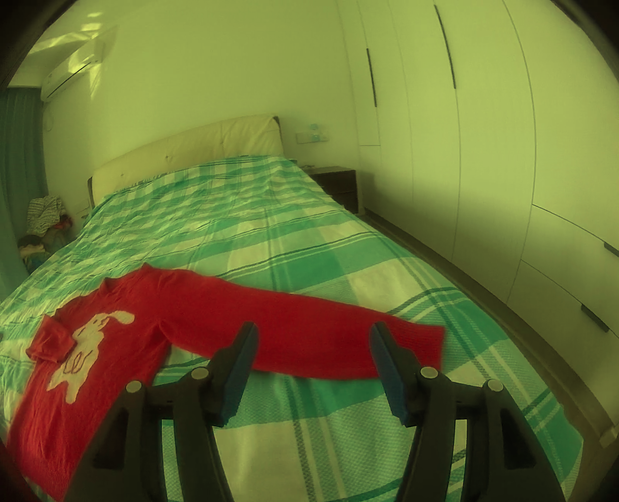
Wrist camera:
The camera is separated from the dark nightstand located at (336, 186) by 1552mm.
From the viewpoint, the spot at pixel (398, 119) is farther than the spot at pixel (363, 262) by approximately 819mm.
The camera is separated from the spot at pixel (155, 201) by 1192mm.
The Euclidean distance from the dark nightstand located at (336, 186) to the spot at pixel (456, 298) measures 1437mm.
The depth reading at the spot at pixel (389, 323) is 236mm.
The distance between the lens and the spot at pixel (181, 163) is 1352mm.
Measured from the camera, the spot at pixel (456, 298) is 239mm away.
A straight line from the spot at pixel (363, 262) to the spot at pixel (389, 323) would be 111mm long.
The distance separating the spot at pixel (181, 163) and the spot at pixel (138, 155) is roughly 416mm.
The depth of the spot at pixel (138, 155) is 1279mm.
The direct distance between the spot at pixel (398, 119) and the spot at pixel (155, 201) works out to 1533mm.
